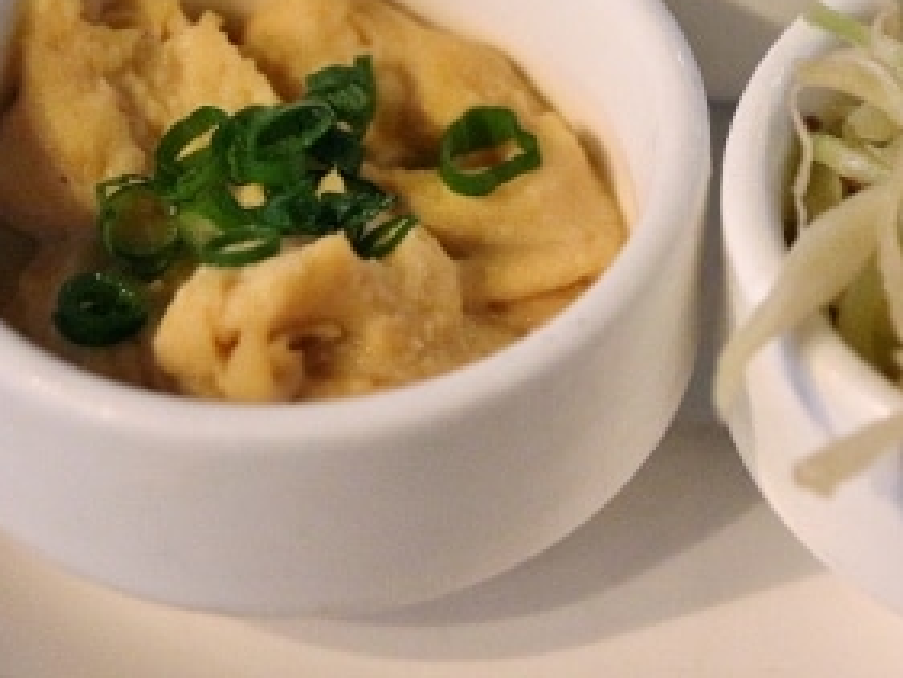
* **the green onion garnish at [265, 191] z distance from camera:** 308 mm.
* **the white ceramic bowl at [358, 451] range from camera:** 281 mm.
* **the green onion garnish at [265, 191] real-world length:** 43 mm.
